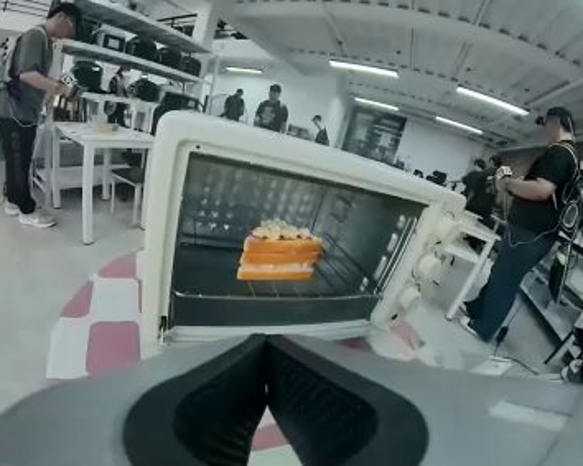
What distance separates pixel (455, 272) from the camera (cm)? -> 288.9 centimetres
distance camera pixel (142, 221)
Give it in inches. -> 72.4 inches
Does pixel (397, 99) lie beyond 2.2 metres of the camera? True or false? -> True
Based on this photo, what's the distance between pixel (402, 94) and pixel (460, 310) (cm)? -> 430.2 centimetres
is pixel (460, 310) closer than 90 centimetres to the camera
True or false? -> False
